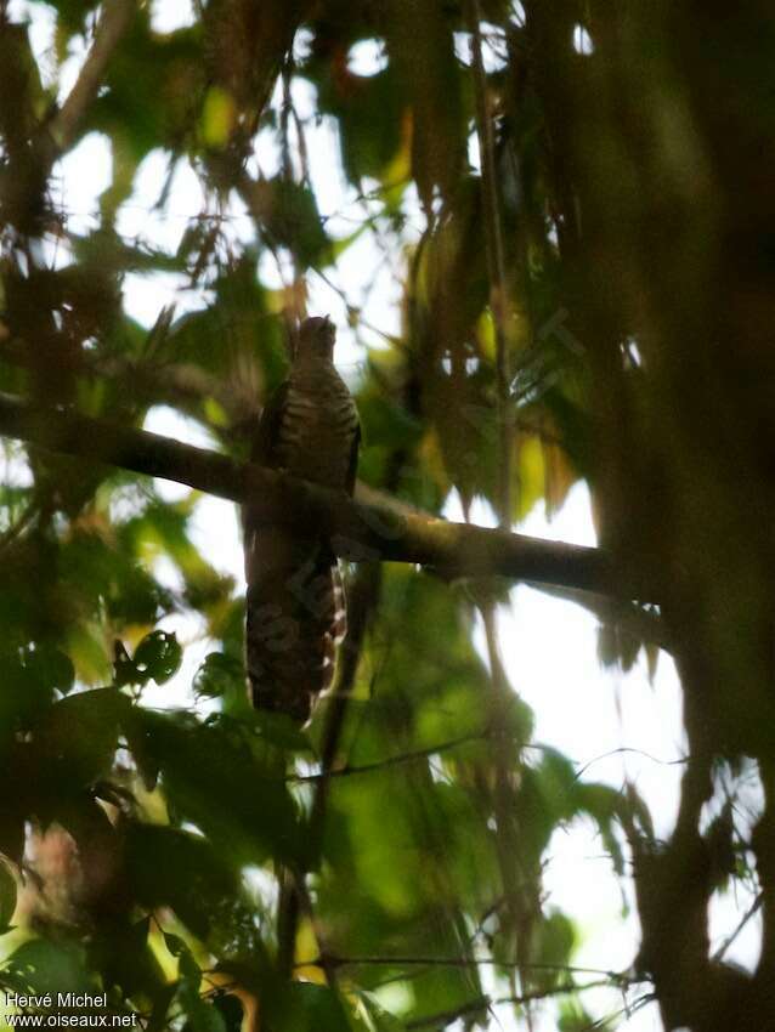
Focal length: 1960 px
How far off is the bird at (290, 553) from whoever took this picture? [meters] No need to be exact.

1.4

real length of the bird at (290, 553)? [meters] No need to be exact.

0.3

